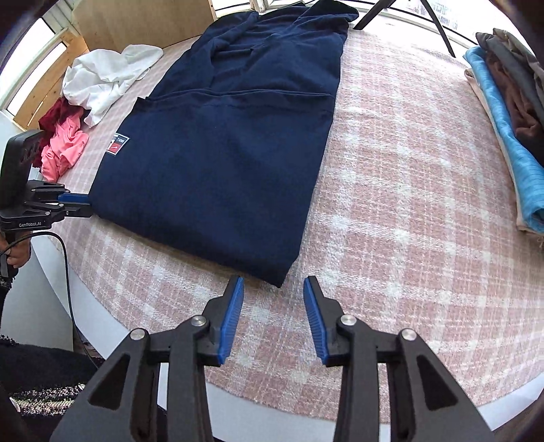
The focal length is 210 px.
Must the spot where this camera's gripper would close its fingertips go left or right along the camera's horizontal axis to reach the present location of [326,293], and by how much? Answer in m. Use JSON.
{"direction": "right", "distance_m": 0.035}

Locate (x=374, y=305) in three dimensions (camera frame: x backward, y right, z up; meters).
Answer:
(-0.121, 0.068, -0.053)

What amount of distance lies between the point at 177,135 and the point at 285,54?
164 millimetres

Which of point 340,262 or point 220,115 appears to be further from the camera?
point 220,115

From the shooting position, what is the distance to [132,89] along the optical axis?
29.3 cm

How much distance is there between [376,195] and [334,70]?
161 millimetres

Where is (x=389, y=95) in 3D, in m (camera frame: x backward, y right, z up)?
(-0.165, 0.124, 0.138)

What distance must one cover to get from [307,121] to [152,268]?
0.620ft

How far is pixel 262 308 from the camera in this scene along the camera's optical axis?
136 mm

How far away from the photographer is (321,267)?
0.447 ft

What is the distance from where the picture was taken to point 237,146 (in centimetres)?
16.9

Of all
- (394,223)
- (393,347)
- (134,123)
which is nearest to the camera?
(393,347)

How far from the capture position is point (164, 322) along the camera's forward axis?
0.147 metres

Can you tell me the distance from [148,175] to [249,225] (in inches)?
4.93

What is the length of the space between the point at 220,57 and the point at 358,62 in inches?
7.92

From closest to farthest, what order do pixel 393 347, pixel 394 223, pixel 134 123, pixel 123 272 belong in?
pixel 393 347 < pixel 394 223 < pixel 123 272 < pixel 134 123

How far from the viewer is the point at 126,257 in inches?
6.79

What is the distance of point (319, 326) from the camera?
0.241 feet

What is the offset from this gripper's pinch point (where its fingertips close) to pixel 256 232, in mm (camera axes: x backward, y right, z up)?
(-16, -12, 32)

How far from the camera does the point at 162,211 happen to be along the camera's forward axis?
0.165 metres

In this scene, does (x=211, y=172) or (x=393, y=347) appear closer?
(x=393, y=347)

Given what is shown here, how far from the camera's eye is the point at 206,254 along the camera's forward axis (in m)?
0.151

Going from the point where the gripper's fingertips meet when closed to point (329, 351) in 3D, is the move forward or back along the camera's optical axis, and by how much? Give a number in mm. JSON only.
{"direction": "back", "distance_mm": 69}

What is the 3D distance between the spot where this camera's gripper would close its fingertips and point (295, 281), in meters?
0.017

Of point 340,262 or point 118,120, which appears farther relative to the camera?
point 118,120

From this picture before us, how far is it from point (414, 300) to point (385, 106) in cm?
17.8

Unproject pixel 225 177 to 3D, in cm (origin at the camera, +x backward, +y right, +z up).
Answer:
(-16.3, -3.7, 3.8)
